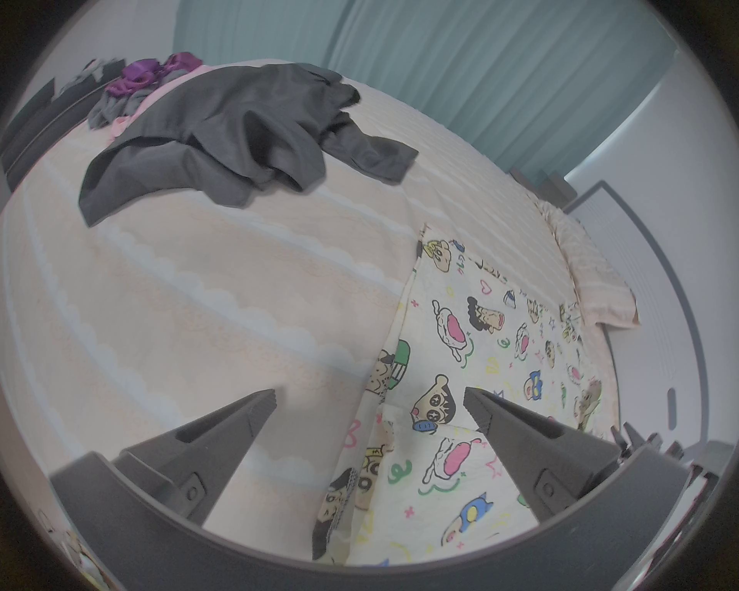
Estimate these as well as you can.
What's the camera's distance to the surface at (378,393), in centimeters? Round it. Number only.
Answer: 13
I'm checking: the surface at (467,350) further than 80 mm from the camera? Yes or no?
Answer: yes
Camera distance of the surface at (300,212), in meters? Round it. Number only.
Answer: 0.18
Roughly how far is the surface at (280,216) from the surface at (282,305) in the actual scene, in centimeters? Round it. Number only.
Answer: 9
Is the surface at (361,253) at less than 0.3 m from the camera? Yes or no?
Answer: yes
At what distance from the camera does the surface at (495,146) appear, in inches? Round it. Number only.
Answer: 40
